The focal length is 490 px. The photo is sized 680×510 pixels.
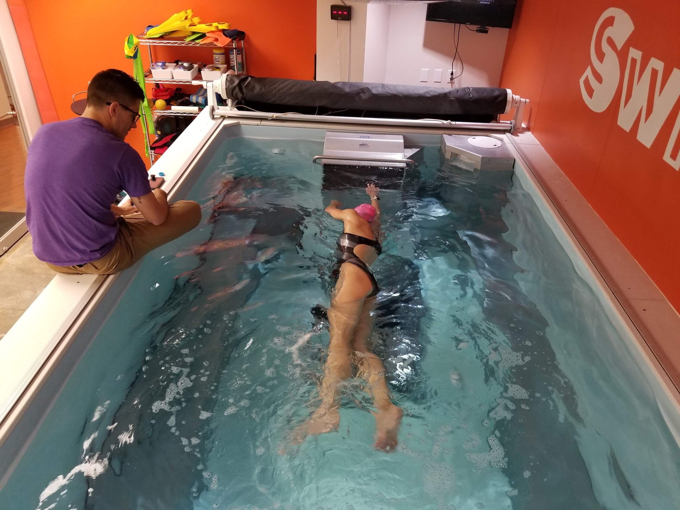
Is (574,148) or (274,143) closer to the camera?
(574,148)

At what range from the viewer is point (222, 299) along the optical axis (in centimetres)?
208

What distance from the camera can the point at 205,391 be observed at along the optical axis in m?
1.69

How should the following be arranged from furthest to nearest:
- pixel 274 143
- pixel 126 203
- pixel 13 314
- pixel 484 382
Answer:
pixel 274 143, pixel 13 314, pixel 126 203, pixel 484 382

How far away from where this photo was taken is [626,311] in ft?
5.84

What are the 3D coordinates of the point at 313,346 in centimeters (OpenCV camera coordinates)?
(-10, 34, 184)

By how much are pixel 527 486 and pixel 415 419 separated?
38cm

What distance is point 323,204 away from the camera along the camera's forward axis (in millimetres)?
2850

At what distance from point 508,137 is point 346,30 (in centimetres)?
167

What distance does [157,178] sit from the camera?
247 cm

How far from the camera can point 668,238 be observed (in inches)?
73.8

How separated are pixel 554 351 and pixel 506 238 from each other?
83 centimetres

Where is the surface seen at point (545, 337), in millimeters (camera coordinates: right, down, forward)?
(823, 332, 1984)

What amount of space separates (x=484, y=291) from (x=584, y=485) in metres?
0.91

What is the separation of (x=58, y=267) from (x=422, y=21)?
3.81 m

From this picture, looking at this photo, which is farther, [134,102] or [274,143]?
[274,143]

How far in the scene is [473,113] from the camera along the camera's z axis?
3.38m

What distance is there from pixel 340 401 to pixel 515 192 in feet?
6.20

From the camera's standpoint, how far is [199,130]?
322 cm

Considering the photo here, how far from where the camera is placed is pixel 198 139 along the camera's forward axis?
308 cm

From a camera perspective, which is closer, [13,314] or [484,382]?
[484,382]

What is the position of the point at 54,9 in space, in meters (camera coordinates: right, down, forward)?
(-2.56, -2.21, 4.45)

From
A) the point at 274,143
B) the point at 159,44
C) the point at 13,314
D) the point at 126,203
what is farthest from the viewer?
the point at 159,44
